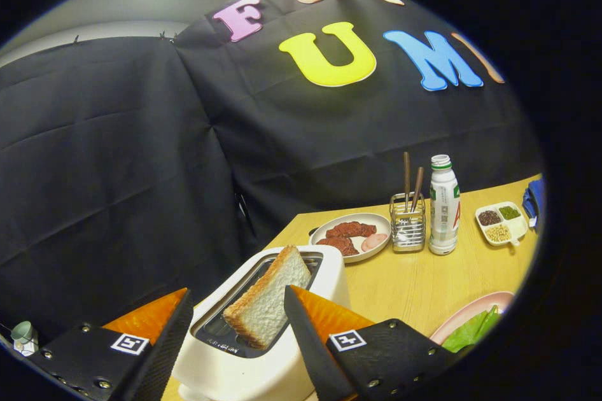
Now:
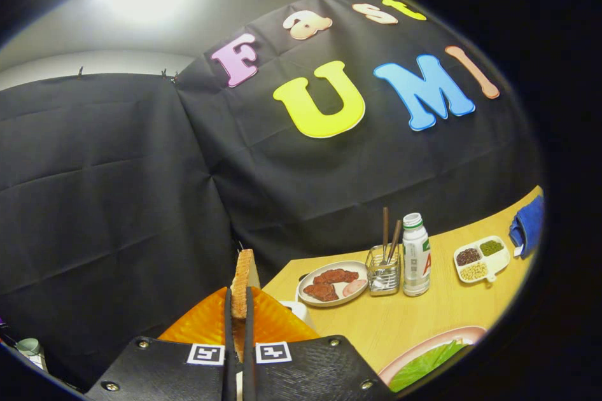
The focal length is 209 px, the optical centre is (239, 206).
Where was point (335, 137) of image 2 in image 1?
[345, 87]
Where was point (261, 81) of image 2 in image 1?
[265, 35]
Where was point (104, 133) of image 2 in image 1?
[99, 88]
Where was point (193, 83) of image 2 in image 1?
[193, 40]
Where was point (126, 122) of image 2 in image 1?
[122, 77]
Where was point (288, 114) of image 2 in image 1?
[295, 64]
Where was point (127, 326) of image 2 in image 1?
[121, 294]
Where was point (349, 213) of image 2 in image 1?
[361, 165]
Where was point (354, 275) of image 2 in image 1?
[372, 229]
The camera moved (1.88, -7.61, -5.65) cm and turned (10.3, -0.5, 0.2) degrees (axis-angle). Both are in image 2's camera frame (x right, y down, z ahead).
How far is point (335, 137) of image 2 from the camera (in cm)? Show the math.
Match in image 1: (345, 87)
Lens distortion: too large to triangulate
Estimated depth ≈ 63.1 cm
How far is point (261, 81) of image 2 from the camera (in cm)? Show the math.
Match in image 1: (265, 35)
Lens distortion: too large to triangulate
Estimated depth ≈ 73.8 cm
